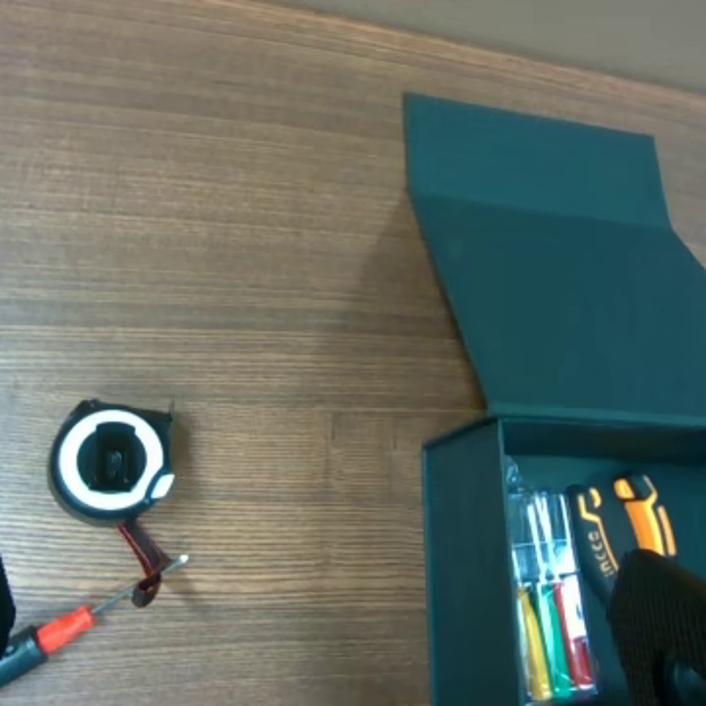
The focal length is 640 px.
To line the gripper up with the red-handled screwdriver at (36, 640), it should move 121 millimeters to the left and 161 millimeters down.
For the fingertips to be even with the red-handled screwdriver at (36, 640), the arm must advance 122 millimeters.
